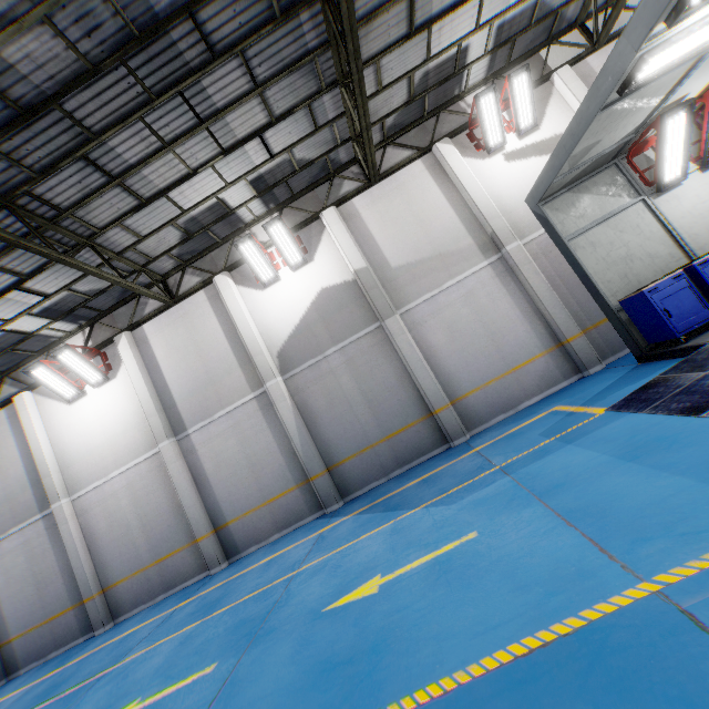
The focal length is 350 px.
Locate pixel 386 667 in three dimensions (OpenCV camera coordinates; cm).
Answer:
(25, 245, 278)

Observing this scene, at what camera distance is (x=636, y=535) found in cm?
272

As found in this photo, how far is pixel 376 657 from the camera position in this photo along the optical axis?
2953 mm

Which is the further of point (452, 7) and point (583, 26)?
point (583, 26)

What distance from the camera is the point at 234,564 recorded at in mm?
10000

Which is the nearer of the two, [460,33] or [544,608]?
[544,608]

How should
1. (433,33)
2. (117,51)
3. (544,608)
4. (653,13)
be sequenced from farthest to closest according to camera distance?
(433,33), (117,51), (653,13), (544,608)

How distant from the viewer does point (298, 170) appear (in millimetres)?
10508

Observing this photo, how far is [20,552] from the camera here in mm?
11477

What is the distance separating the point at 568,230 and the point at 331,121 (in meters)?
6.63

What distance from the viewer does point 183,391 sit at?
11281mm

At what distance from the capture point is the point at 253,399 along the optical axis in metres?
10.9

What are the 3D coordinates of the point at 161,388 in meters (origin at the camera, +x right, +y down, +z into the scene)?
(-6.22, 1.09, 11.41)

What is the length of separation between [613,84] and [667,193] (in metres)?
4.22

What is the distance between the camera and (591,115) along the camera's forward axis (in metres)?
5.69

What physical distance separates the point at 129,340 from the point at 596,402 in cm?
1295

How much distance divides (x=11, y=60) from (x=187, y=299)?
6735 mm

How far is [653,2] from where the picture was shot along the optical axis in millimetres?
4156

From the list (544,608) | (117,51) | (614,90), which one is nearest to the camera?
(544,608)

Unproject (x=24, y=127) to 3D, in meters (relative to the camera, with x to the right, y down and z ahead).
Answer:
(-5.93, -4.07, 6.38)

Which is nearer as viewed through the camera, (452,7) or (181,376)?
(452,7)

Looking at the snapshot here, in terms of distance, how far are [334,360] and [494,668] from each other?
873cm

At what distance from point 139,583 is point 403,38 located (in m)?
16.5
